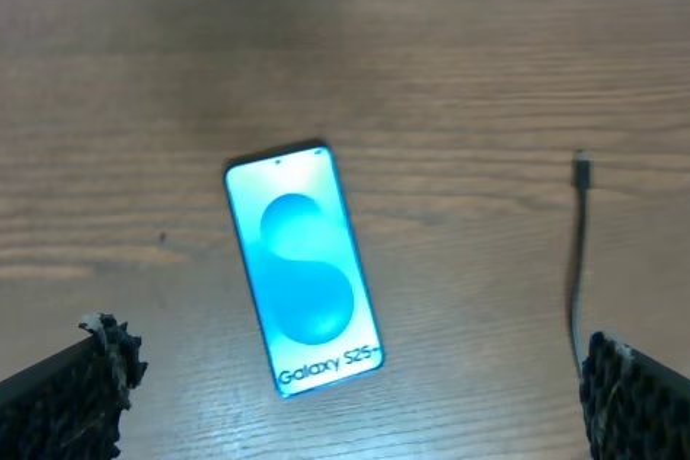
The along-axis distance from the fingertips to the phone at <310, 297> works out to 19 cm.
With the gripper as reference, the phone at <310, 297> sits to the left.
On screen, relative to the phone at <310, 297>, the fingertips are lower.
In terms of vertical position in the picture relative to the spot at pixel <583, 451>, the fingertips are further up.
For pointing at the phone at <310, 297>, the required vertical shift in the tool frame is down.
